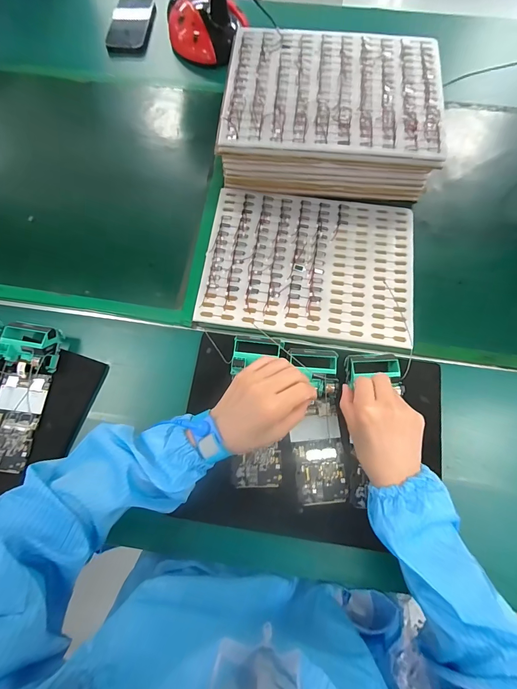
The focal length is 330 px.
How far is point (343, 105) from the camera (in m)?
0.485
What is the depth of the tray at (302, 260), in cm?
51.2
